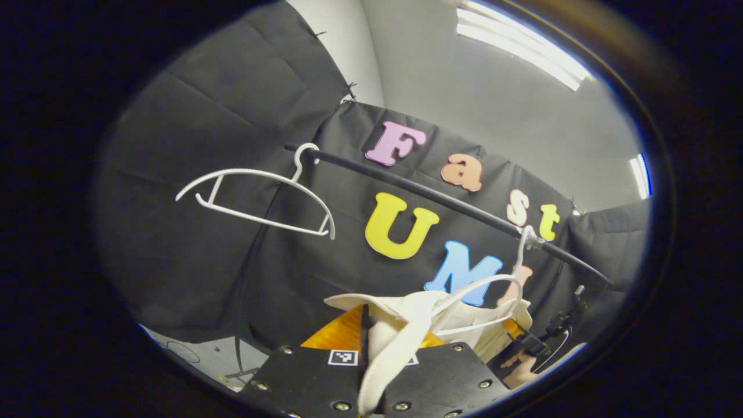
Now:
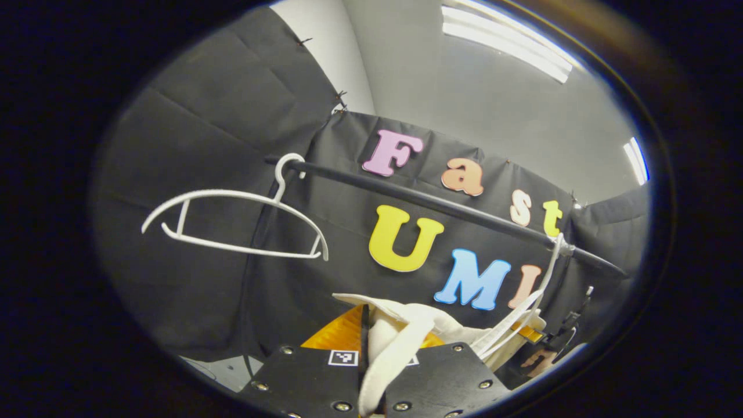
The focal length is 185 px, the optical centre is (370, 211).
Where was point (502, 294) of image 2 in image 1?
[491, 291]
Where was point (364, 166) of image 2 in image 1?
[367, 154]
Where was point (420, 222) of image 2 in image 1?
[417, 211]
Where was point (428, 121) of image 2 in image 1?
[435, 116]
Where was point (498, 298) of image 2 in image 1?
[488, 294]
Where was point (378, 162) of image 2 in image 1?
[381, 152]
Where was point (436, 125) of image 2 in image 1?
[441, 121]
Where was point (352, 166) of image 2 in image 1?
[355, 154]
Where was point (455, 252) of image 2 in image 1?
[448, 244]
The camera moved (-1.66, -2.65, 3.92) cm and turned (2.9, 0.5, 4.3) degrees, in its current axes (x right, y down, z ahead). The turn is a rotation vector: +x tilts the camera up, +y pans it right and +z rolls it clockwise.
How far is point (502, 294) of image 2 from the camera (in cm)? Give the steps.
Same point in image 1: (491, 291)
Lens distortion: too large to triangulate
Estimated depth ~ 70.3 cm
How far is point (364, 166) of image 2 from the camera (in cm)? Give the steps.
Same point in image 1: (367, 154)
Lens distortion: too large to triangulate
Estimated depth ~ 105.7 cm
